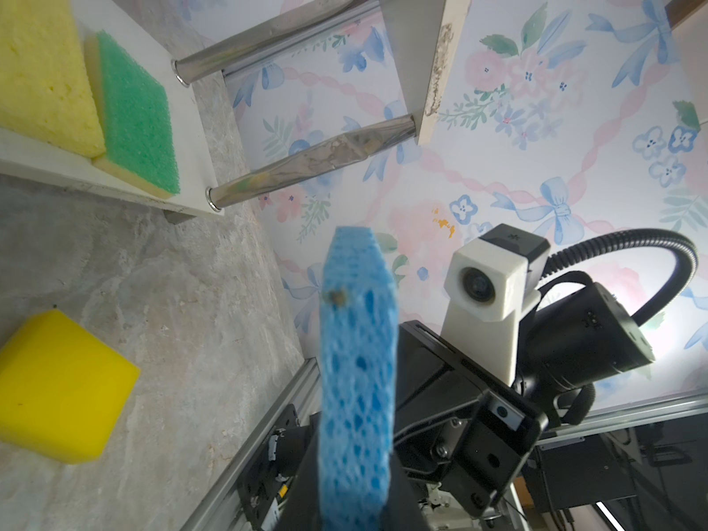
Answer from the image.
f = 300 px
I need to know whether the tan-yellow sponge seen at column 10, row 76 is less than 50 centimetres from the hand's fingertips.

Yes.

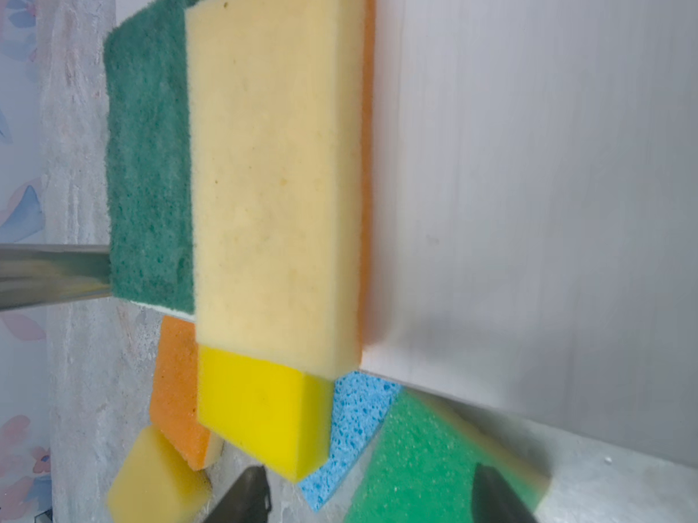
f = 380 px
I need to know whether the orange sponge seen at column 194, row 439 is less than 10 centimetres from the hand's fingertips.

No.

